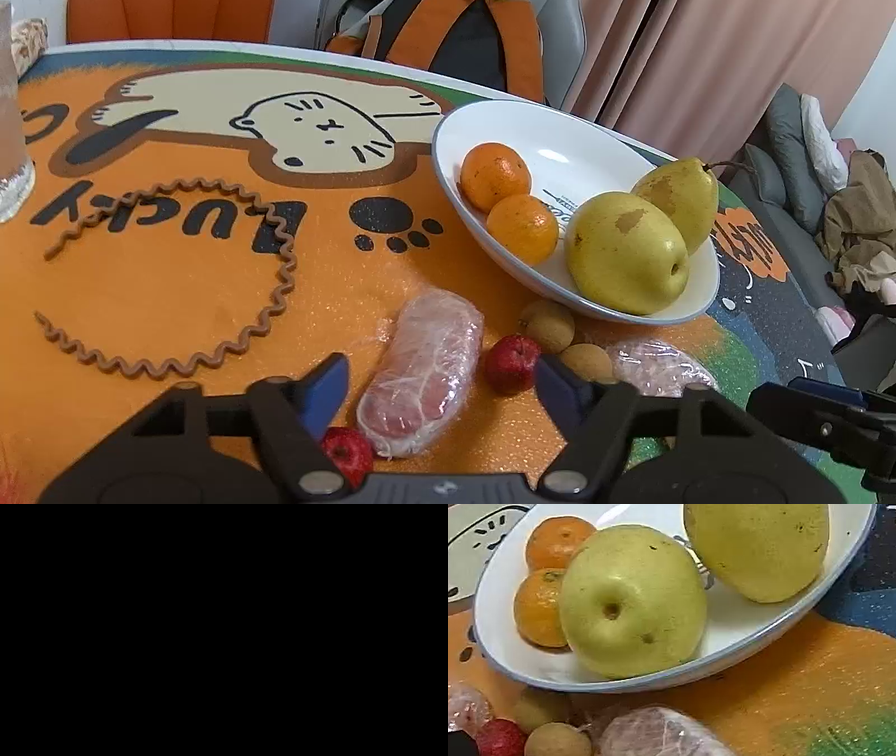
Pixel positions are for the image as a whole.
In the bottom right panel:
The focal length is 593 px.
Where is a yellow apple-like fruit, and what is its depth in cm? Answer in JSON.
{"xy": [633, 603], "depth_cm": 20.9}
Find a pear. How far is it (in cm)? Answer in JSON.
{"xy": [755, 512], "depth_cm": 21.8}
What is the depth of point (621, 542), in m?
0.221
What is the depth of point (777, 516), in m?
0.220
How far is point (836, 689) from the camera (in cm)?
23.1
